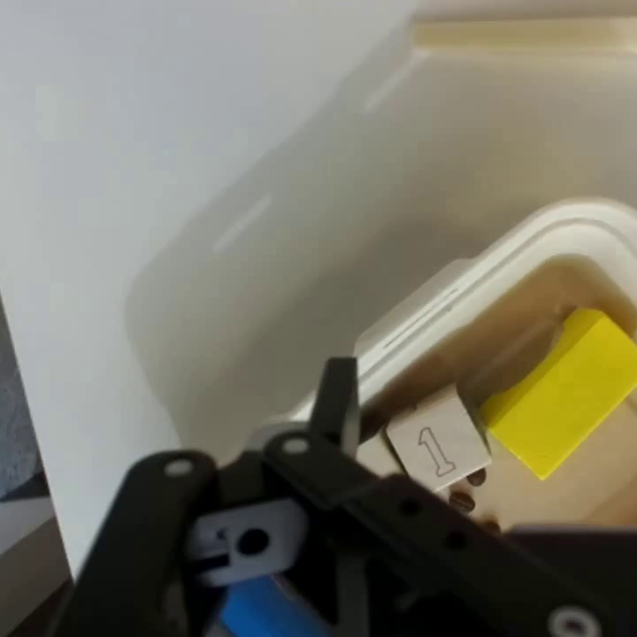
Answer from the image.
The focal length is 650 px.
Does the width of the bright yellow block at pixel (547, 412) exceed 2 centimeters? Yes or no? yes
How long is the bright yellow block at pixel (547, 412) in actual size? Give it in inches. about 2.3 inches
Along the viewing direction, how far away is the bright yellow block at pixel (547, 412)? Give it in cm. about 23.7 centimeters
